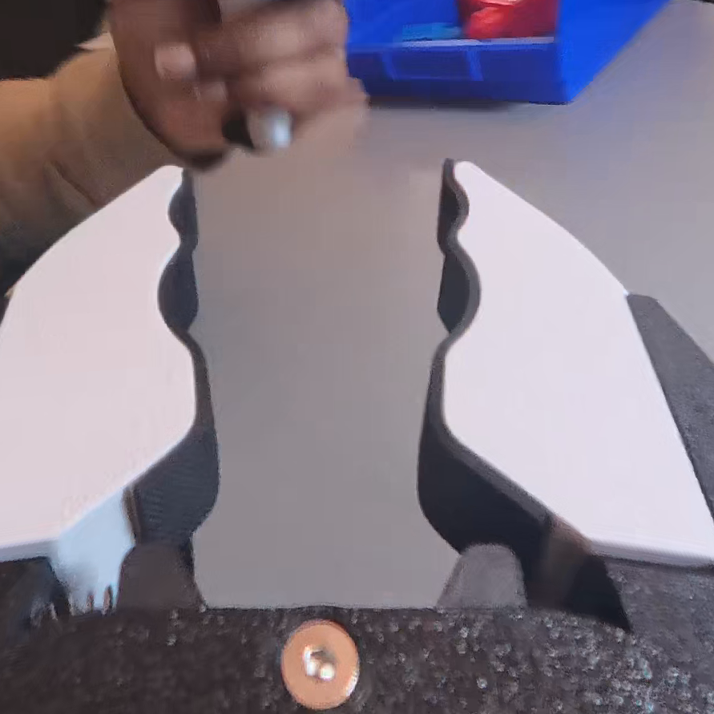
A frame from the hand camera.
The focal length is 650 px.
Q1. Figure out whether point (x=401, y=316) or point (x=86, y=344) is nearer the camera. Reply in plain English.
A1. Of point (x=401, y=316) and point (x=86, y=344), the one nearer the lens is point (x=86, y=344).

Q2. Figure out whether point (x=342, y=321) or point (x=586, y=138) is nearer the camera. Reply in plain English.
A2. Of point (x=342, y=321) and point (x=586, y=138), the one nearer the lens is point (x=342, y=321).

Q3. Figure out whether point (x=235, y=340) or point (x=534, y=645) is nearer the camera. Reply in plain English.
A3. Of point (x=235, y=340) and point (x=534, y=645), the one nearer the lens is point (x=534, y=645).

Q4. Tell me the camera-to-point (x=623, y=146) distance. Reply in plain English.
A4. Point (x=623, y=146) lies at roughly 36.4cm from the camera.

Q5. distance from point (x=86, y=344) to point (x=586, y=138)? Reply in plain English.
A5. Point (x=86, y=344) and point (x=586, y=138) sit about 36.8cm from each other.

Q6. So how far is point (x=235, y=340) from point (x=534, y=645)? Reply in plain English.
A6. Point (x=235, y=340) and point (x=534, y=645) are 29.1cm apart.

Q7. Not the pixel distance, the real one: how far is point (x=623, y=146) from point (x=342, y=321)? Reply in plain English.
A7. Taking depth into account, point (x=623, y=146) and point (x=342, y=321) are 19.6cm apart.

